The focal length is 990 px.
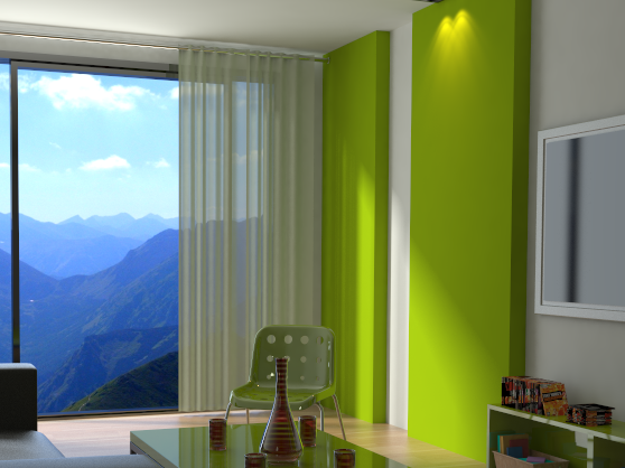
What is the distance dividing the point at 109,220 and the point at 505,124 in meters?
8.49

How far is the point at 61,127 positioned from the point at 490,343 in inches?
346

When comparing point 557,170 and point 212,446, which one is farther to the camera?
point 557,170

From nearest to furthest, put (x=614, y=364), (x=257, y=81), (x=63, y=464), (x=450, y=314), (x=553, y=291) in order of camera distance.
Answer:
(x=63, y=464)
(x=614, y=364)
(x=553, y=291)
(x=450, y=314)
(x=257, y=81)

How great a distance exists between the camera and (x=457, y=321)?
5687 mm

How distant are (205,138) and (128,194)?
616cm

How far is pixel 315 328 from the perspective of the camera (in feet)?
17.5

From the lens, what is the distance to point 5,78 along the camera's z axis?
41.4 feet

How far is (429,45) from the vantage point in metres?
6.06

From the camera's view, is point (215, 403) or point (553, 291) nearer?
point (553, 291)

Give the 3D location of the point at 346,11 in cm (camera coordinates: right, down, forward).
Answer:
(21, -136, 623)

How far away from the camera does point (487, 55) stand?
18.0 ft

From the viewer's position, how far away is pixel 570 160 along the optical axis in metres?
4.90

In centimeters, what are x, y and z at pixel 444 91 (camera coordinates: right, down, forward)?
(77, -83, 589)

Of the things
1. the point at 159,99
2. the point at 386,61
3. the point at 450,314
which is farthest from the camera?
the point at 159,99

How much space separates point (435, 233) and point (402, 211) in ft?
2.09

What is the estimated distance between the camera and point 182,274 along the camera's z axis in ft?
22.9

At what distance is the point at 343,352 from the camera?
7122 mm

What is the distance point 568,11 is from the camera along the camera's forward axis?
500 cm

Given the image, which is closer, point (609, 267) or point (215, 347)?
point (609, 267)

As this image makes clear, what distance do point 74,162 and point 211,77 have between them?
6.26 m

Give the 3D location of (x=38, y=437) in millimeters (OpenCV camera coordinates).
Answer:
(-1159, 859, 4135)

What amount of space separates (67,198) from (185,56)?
6.31m
